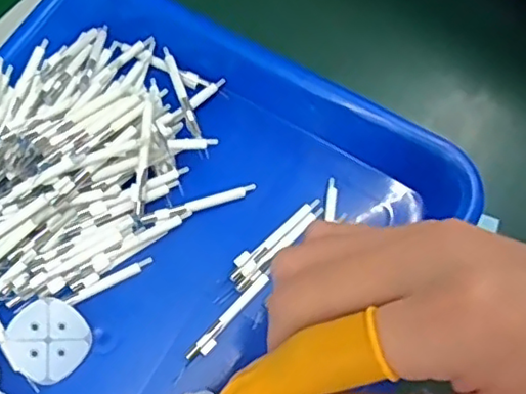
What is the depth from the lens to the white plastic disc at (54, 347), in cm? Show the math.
Opposite edges: (19, 371), (79, 312)
Real size parallel to the image plane ≈ 3.8 cm
Apparent size = √((79 - 19)² + (371 - 312)²) = 84 px
Focal length ≈ 610 px
Distance = focal length × real size / apparent size = 610 × 3.8 / 84 = 27.6 cm
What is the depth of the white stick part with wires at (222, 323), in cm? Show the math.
Opposite edges: (269, 276), (187, 364)
Real size parallel to the image plane ≈ 5.7 cm
Apparent size = √((269 - 187)² + (364 - 276)²) = 120 px
Distance = focal length × real size / apparent size = 610 × 5.7 / 120 = 29.0 cm
